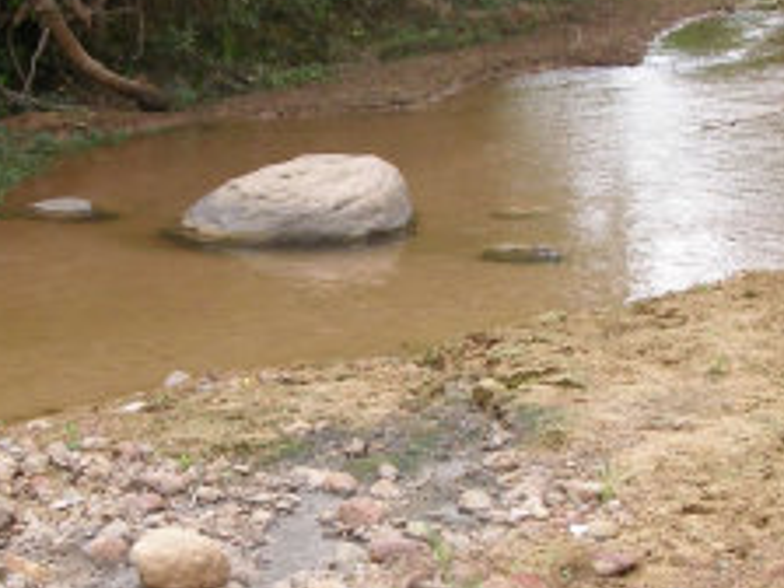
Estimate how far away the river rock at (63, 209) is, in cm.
958.6
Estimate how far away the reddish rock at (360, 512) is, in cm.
486.7
